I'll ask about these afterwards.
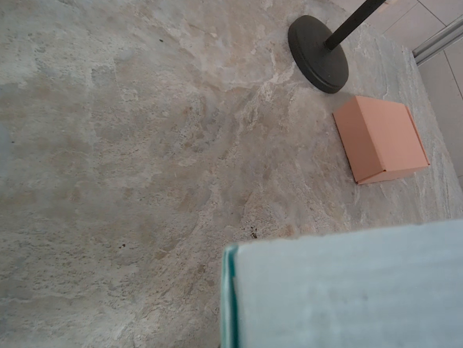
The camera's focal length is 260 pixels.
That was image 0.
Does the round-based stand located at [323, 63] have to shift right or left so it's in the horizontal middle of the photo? left
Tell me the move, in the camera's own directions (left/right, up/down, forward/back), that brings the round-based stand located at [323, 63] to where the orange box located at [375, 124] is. right 0.064 m, then down 0.087 m, then back 0.022 m
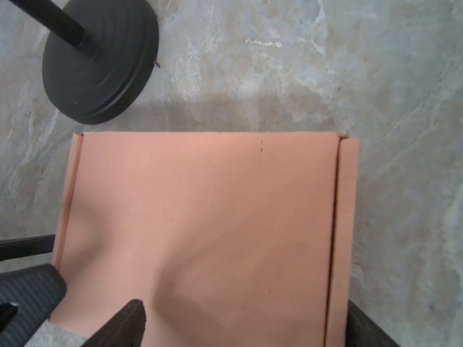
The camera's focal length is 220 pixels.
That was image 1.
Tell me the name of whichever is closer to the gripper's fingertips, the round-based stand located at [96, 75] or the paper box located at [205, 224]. the paper box
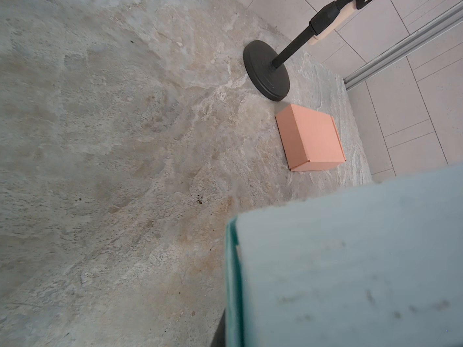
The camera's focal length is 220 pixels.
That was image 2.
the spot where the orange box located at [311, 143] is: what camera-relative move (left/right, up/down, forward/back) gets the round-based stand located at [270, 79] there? right 0.073 m, then down 0.114 m, then back 0.018 m
